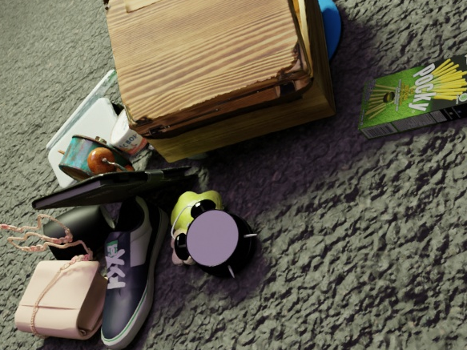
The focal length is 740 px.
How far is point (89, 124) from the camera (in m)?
1.376
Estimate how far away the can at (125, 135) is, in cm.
126.1
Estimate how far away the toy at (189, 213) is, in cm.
106.5
